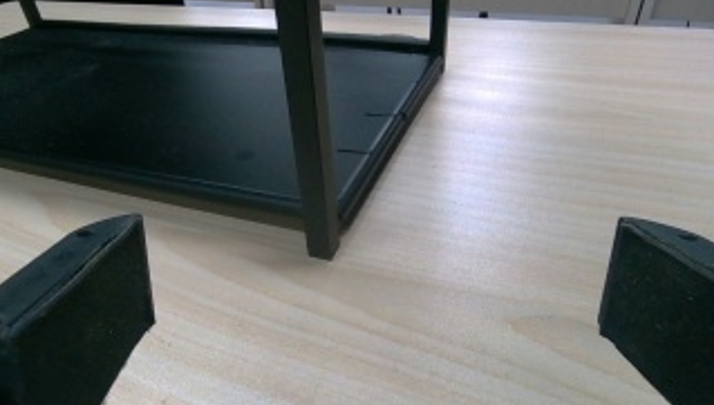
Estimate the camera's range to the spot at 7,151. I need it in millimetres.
244 millimetres, roughly.
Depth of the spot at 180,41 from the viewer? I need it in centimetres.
The spot at 180,41 sits about 38.5 centimetres away.
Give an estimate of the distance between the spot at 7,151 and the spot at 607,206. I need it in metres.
roughly 0.294 metres
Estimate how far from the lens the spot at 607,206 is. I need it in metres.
That's 0.212 metres.
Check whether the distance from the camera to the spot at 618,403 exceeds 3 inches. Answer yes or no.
Yes.
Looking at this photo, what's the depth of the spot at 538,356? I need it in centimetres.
It's 15.3 centimetres away.
